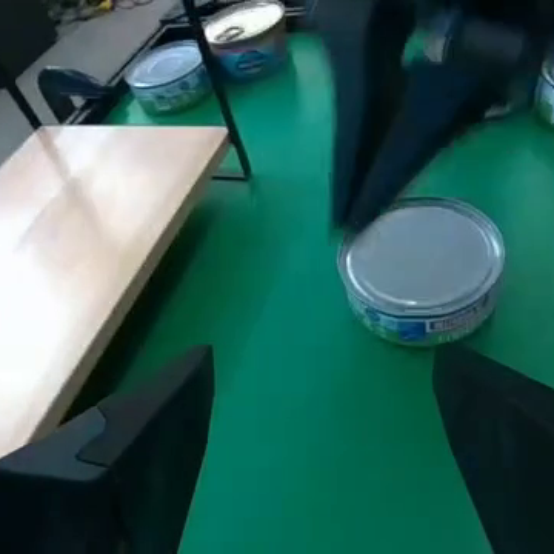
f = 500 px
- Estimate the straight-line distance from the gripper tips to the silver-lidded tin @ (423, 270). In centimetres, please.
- 13 cm.
